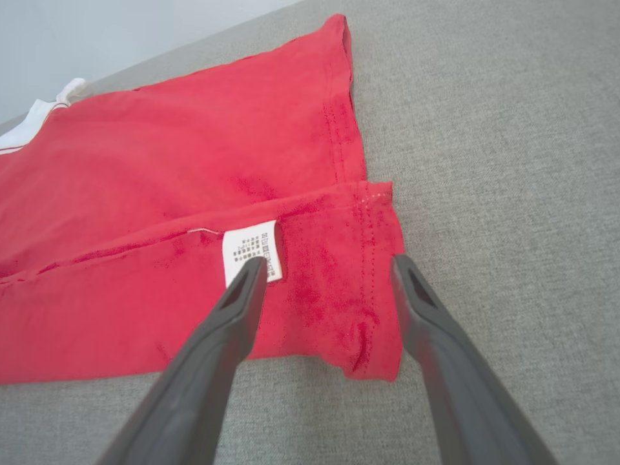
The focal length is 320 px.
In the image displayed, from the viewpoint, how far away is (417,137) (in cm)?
17.2

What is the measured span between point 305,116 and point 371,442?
0.604 ft

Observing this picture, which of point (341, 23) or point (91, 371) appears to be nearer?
point (91, 371)

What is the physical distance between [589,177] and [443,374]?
128mm

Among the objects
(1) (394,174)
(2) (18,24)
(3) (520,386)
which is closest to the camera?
(3) (520,386)

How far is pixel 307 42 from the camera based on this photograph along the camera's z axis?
250 millimetres

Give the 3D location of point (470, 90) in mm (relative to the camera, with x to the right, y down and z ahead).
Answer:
(92, -82, 178)

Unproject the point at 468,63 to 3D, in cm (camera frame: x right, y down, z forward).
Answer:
(9.8, -10.4, 19.2)

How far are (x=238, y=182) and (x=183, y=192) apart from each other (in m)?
0.037

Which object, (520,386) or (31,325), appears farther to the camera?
(31,325)

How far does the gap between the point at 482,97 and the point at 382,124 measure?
0.187 feet

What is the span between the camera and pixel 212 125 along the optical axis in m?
0.238

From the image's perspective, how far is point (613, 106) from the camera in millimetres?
144

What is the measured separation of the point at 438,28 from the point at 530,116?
0.365 feet

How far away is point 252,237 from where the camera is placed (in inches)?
6.01

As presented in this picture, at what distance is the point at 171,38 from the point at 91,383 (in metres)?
0.555

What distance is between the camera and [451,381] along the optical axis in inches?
2.43

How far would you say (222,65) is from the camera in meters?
0.284

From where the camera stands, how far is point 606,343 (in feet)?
0.320

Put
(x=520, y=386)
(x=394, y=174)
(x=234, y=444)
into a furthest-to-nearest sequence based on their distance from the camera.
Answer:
(x=394, y=174) > (x=234, y=444) > (x=520, y=386)

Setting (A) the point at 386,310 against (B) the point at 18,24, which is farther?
(B) the point at 18,24

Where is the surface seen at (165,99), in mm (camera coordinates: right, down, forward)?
(-116, -107, 273)

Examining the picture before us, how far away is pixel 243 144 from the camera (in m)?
0.218
